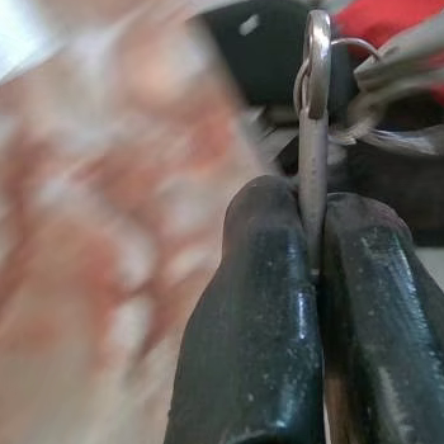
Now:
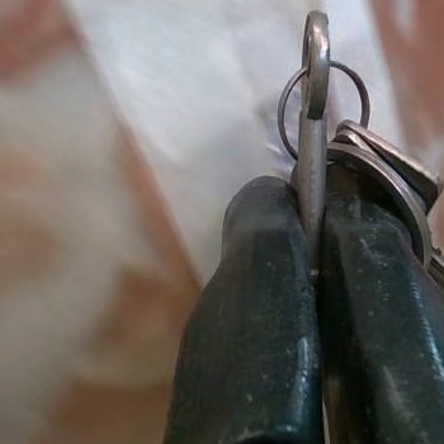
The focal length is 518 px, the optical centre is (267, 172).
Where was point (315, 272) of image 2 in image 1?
on the gripper
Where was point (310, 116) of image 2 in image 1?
on the gripper
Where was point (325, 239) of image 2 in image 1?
on the gripper
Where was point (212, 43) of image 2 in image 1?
out of view
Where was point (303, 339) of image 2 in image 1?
on the gripper
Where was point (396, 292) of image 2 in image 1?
on the gripper
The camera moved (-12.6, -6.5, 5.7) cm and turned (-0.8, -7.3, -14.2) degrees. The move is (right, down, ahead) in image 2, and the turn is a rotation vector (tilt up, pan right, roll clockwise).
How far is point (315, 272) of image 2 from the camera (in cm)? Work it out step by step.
Match in image 1: it moves with the camera, so can't triangulate
Depth ≈ 7.2 cm
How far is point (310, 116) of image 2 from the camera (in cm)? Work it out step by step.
Match in image 1: it moves with the camera, so can't triangulate
Depth ≈ 9.8 cm
